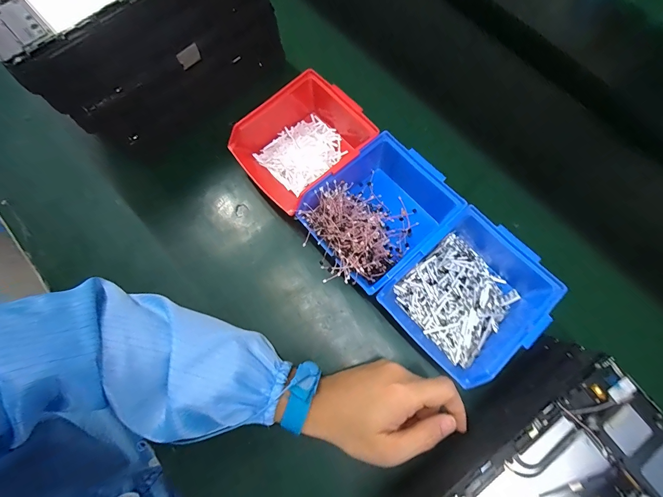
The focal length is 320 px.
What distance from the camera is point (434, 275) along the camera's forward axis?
35.7 centimetres

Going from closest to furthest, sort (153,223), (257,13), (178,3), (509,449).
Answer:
(509,449), (178,3), (257,13), (153,223)

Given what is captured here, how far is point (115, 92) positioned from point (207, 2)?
127 millimetres

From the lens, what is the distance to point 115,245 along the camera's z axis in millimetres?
393

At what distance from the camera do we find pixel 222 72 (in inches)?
15.30

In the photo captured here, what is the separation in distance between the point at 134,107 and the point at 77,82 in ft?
0.177

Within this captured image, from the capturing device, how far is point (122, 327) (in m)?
0.277

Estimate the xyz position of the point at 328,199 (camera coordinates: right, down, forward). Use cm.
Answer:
(-0.3, -5.2, 33.9)

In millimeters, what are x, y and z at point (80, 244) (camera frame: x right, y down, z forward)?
(-304, -5, 389)

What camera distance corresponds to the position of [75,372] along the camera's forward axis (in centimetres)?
24.0

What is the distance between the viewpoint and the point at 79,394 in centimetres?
25.8

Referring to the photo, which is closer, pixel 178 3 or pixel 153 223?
pixel 178 3

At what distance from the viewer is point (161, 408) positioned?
0.902 ft

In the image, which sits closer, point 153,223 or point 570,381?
point 570,381

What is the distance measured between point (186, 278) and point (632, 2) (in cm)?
118.0

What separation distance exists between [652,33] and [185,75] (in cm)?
109.1

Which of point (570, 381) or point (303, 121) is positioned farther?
point (303, 121)

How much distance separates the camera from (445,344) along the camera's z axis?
1.077ft

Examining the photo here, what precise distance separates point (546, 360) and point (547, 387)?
0.043 metres

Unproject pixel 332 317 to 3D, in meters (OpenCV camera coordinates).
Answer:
(0.001, 0.078, 0.361)

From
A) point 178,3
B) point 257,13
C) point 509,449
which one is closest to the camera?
point 509,449

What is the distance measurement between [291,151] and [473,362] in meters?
0.315

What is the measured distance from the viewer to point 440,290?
351 mm
